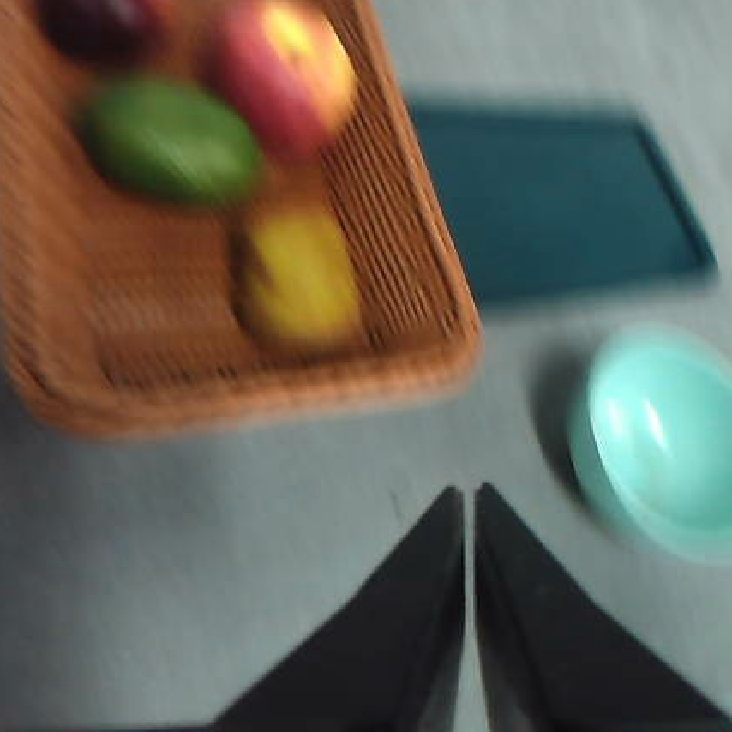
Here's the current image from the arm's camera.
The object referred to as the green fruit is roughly 8.7 centimetres long.
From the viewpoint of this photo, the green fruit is 35.9 centimetres away.
